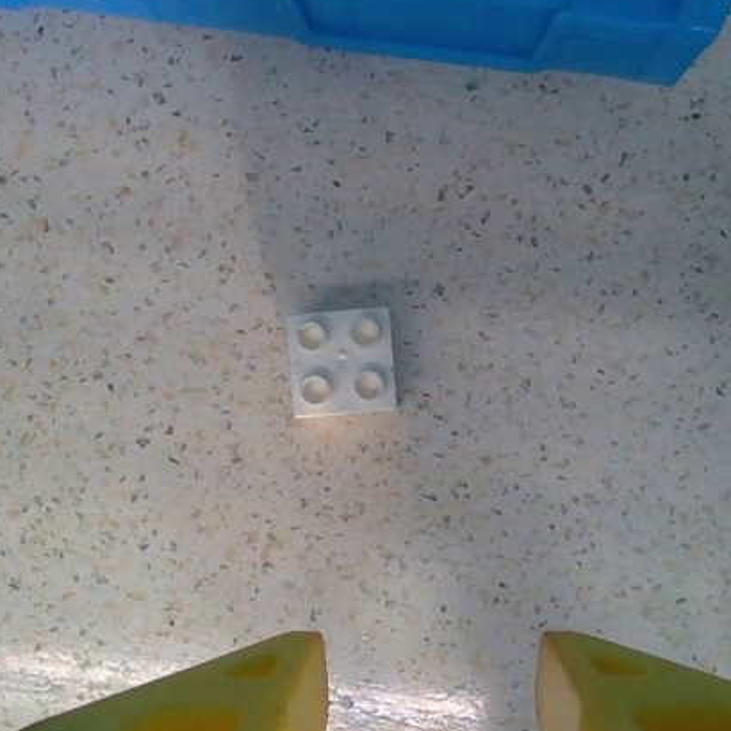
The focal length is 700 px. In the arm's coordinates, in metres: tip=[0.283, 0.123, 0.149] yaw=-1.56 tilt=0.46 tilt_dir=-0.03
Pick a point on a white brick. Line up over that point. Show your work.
White brick: at (343, 364)
Spot straight below the gripper: (423, 514)
Error right in the image ~ -0.023 m
Error up in the image ~ 0.049 m
Image right, in the arm's axes = (cos(yaw), sin(yaw)) = (cos(-1.56), sin(-1.56)) = (0.011, -1.000)
Image up, in the arm's axes = (-sin(yaw), cos(yaw)) = (1.000, 0.011)
Move = error right * image right + error up * image up = -0.023 * (0.011, -1.000) + 0.049 * (1.000, 0.011) = (0.049, 0.024) m
Target = tip + move = (0.283, 0.123) + (0.049, 0.024) = (0.332, 0.147) m
Distance to move = sqrt(0.049**2 + 0.024**2) = 0.055 m
Lined up before moving (within 0.02 m)? 0.055 >= 0.02, so no
